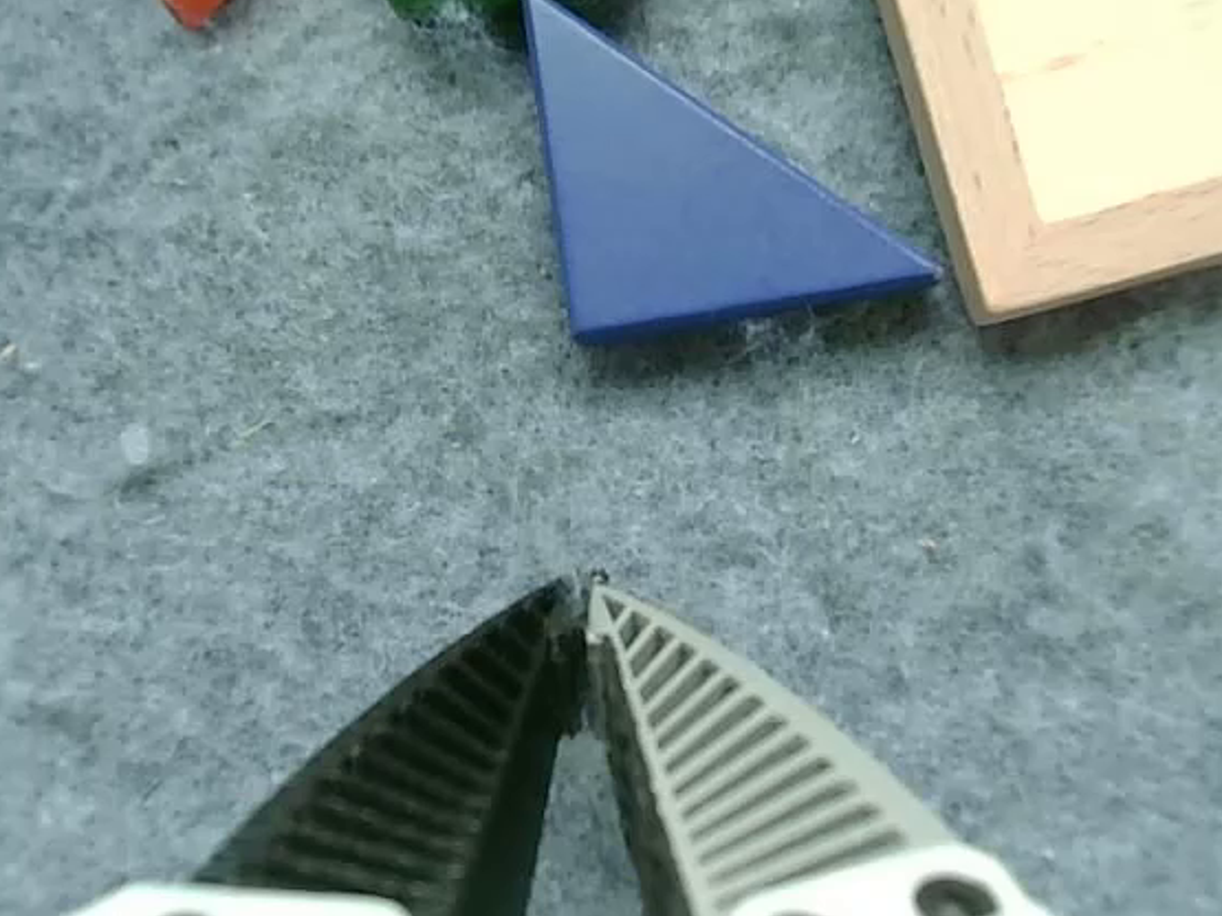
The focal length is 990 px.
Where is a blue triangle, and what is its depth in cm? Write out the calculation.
Location: (688, 227)
Endpoints: (588, 340), (734, 128)
Size in pixels = sqrt((734 - 588)**2 + (340 - 128)**2) = 257 px
Actual size ~ 3.3 cm
Depth = focal length * actual size / size in pixels = 990 * 3.3 / 257 = 12.7 cm
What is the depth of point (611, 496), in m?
0.135
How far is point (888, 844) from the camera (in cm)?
8.1
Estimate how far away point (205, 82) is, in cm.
14.3
